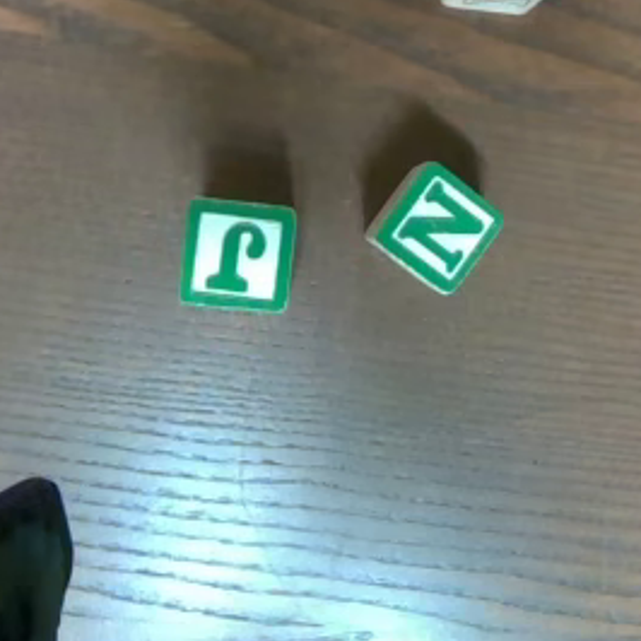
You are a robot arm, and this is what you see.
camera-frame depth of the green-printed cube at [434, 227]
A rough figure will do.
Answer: Around 23cm
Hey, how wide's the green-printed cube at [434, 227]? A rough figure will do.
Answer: Around 3cm
